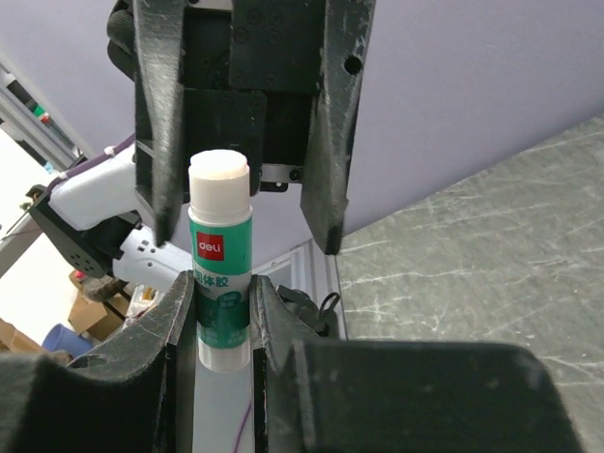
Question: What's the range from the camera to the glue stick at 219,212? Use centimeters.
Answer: Around 11.9 centimeters.

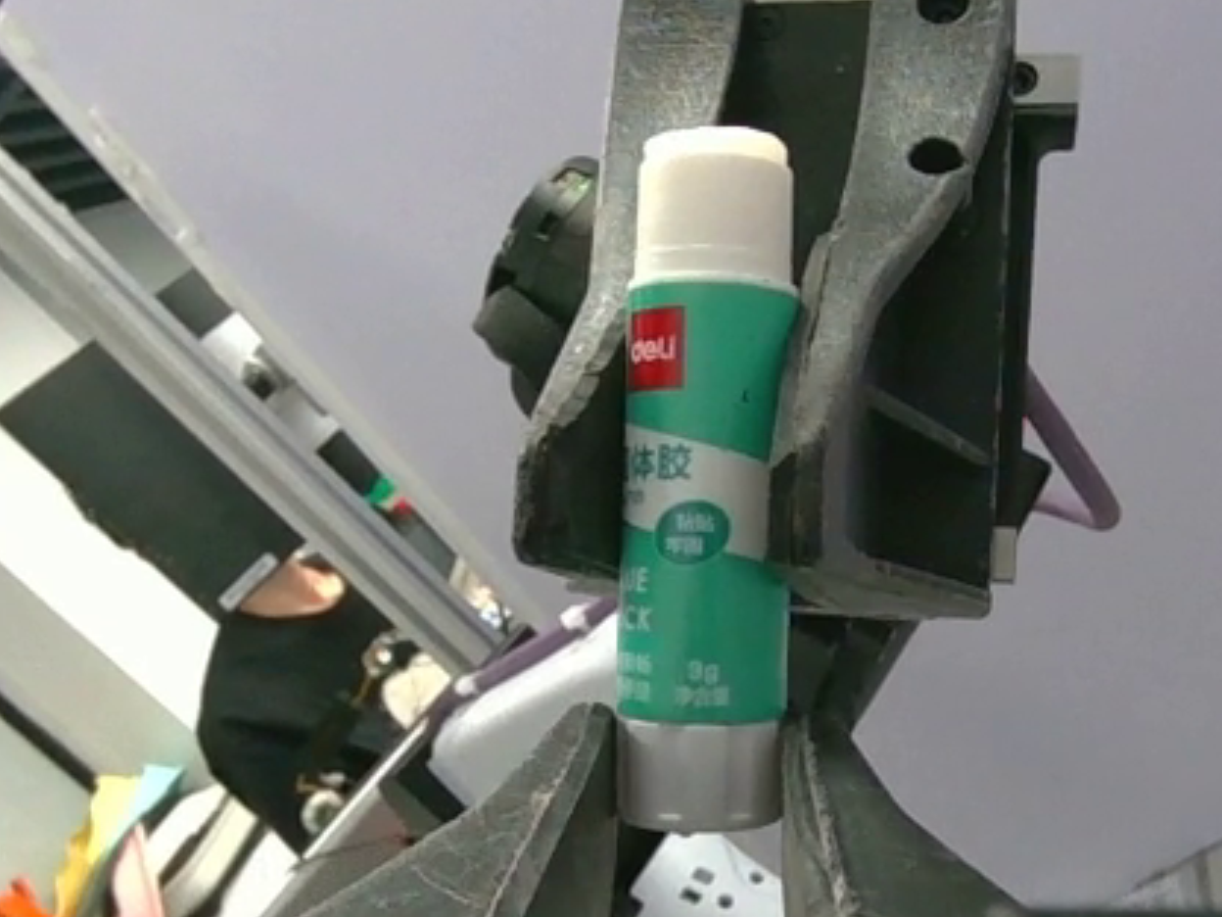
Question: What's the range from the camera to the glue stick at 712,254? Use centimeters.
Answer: Around 13.7 centimeters.

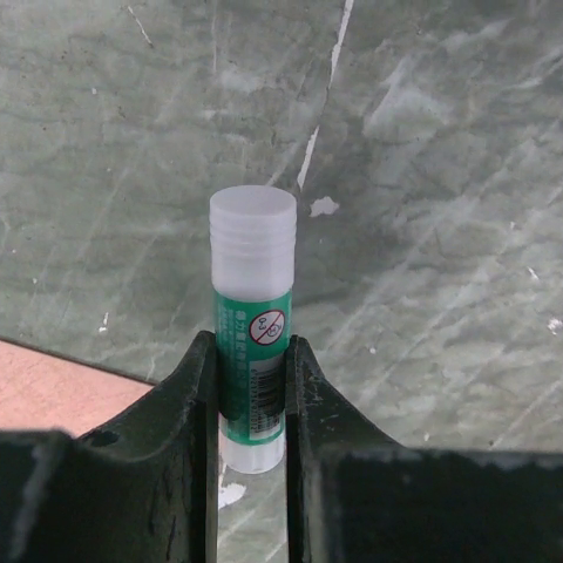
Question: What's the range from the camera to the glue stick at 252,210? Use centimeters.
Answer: Around 10.8 centimeters.

